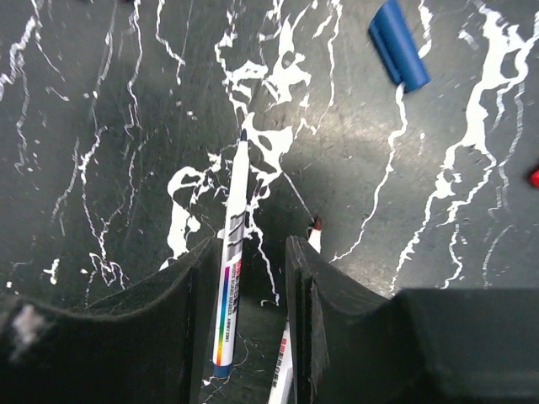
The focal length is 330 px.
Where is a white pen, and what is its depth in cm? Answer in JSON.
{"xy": [237, 204], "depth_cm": 17.3}
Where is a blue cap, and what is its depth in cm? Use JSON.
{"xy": [390, 33], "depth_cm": 15.2}
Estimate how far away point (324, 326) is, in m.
0.065
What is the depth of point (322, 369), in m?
0.068
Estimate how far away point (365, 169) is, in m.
0.169
